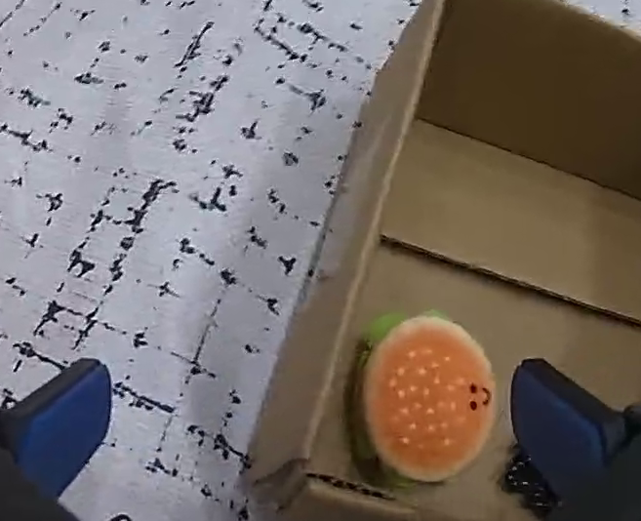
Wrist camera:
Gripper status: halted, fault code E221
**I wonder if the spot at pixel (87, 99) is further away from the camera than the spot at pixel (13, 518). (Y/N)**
Y

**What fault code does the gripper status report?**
E221

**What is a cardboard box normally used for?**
Storing or carrying things.

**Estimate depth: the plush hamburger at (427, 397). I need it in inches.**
9.5 in

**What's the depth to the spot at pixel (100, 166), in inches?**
11.2 in

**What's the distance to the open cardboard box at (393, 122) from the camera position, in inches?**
9.0 in

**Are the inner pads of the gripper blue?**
Yes, they're blue.

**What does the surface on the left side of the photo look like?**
It is a white or pale grey surface with broken black lines and specks.

